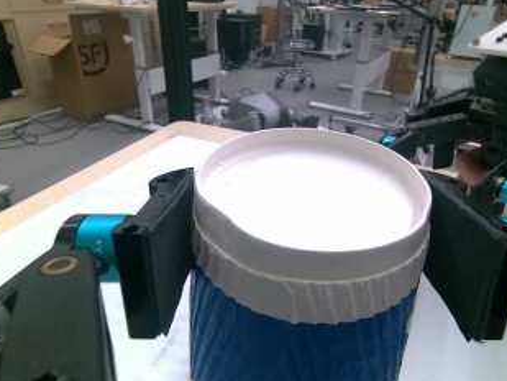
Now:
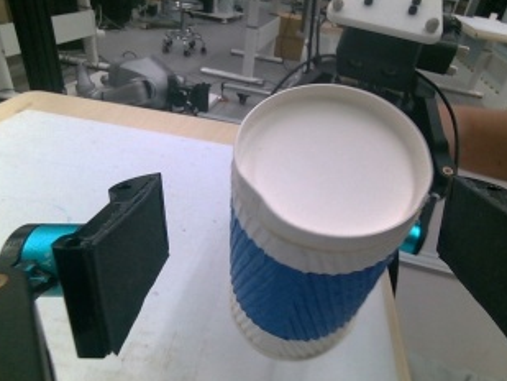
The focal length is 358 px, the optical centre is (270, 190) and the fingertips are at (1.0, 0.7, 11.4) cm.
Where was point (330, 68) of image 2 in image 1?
[469, 93]
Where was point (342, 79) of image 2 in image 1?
[481, 101]
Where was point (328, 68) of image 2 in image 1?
[466, 93]
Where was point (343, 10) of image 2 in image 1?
[480, 44]
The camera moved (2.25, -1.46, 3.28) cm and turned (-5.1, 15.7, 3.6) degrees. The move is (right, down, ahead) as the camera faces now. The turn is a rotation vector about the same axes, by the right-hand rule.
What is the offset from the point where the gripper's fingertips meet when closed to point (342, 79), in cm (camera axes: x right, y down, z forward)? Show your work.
In image 1: (481, 101)
Lens distortion: small, but the point shifts too little to triangulate reliably
Estimated depth ≈ 20.7 cm
Right of the camera = (x - centre x) * depth / focal length = (342 - 270) * 20.7 / 358 = 4.2 cm
Down from the camera = (y - centre y) * depth / focal length = (79 - 190) * 20.7 / 358 = -6.4 cm
From the fingertips = (right, down, depth) - fingertips = (4.2, -6.4, 20.7) - (1.0, 0.7, 11.4) = (3.2, -7.1, 9.3) cm
Is that point where the fingertips would close? no
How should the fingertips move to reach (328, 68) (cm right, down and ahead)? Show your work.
In image 1: (466, 93)
Lens distortion: small, but the point shifts too little to triangulate reliably
Estimated depth ≈ 21.6 cm
Right of the camera = (x - centre x) * depth / focal length = (328 - 270) * 21.6 / 358 = 3.5 cm
Down from the camera = (y - centre y) * depth / focal length = (68 - 190) * 21.6 / 358 = -7.4 cm
From the fingertips = (right, down, depth) - fingertips = (3.5, -7.4, 21.6) - (1.0, 0.7, 11.4) = (2.5, -8.1, 10.2) cm
Is that point where the fingertips would close? no
